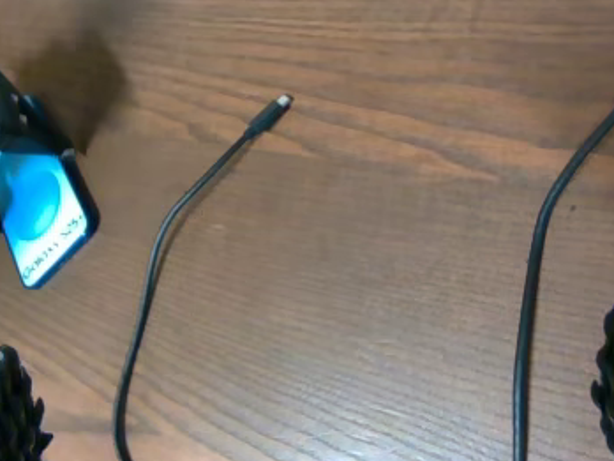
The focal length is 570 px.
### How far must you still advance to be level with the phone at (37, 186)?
The phone at (37, 186) lies ahead of the gripper tips, along the gripper axis, by 30.4 cm.

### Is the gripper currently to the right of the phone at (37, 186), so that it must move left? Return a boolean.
true

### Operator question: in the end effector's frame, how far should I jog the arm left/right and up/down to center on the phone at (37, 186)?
The in-plane displacement from the gripper axis to the phone at (37, 186) amounts to 19.1 cm left and 10.5 cm down.

